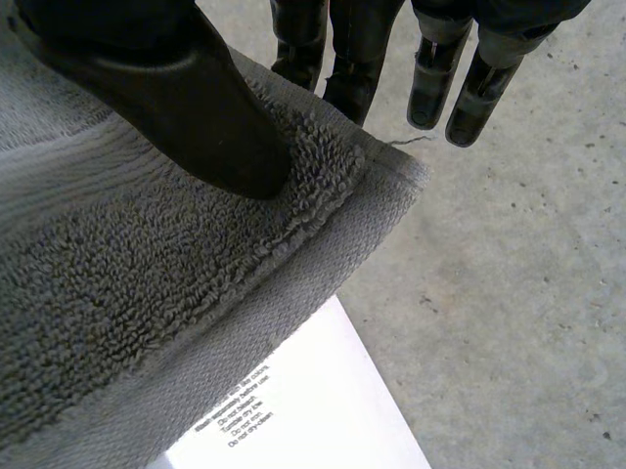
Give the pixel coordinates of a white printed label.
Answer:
(233,415)

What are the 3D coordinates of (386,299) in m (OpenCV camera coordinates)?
(0.107, 0.095, 0.535)

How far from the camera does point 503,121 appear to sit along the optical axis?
0.486 meters

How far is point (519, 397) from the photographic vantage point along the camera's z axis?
0.480m

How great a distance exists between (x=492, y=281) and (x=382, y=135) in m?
0.243

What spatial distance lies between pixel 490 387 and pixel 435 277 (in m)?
0.156

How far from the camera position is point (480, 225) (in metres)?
0.495

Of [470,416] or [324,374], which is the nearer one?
[324,374]

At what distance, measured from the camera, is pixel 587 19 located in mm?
456

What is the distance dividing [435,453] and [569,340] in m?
0.227

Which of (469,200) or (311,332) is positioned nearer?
(311,332)

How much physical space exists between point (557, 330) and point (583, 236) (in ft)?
0.388

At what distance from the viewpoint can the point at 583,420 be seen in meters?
0.457

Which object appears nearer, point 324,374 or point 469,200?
point 324,374

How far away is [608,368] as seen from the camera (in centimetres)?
44.9

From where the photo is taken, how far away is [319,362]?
0.389 m

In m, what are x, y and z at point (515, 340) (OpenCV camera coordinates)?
(0.260, 0.138, 0.482)

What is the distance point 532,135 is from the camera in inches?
18.71
